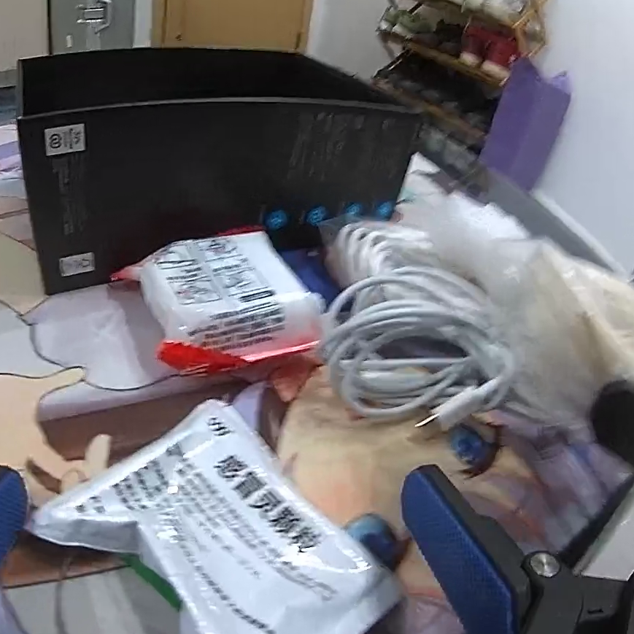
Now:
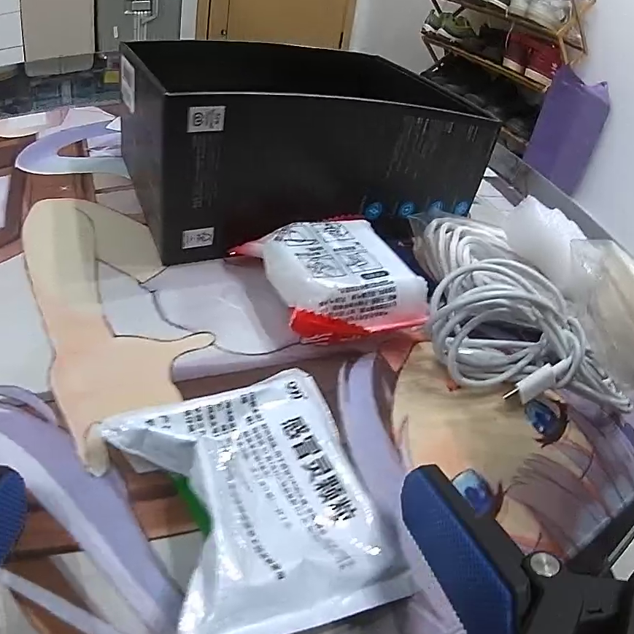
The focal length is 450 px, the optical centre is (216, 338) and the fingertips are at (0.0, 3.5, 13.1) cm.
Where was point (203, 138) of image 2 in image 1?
[64, 161]
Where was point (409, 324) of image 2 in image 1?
[299, 349]
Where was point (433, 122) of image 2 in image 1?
[336, 119]
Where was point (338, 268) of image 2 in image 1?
[214, 292]
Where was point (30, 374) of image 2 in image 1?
out of view
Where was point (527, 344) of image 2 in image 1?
[452, 361]
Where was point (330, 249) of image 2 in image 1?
[210, 270]
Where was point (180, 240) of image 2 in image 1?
[58, 268]
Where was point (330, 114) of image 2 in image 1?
[212, 120]
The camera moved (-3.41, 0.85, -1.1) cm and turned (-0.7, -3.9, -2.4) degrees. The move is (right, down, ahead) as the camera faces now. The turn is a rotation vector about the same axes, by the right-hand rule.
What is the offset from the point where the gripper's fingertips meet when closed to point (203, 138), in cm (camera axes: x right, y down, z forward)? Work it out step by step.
Match in image 1: (64, 161)
Lens distortion: too large to triangulate
Depth ≈ 15.0 cm
Right of the camera ≈ -0.5 cm
Down from the camera ≈ -7.2 cm
From the fingertips = (right, down, depth) - fingertips = (-0.5, -7.2, 15.0) - (0.0, 3.5, 13.1) = (-0.5, -10.7, 1.9) cm
Would closing now pinch that exact spot? no
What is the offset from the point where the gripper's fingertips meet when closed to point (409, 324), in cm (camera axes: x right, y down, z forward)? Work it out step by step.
Match in image 1: (299, 349)
Lens distortion: too large to triangulate
Depth ≈ 15.9 cm
Right of the camera ≈ 7.3 cm
Down from the camera ≈ -0.6 cm
From the fingertips = (right, down, depth) - fingertips = (7.3, -0.6, 15.9) - (0.0, 3.5, 13.1) = (7.3, -4.1, 2.8) cm
Would closing now pinch that exact spot? no
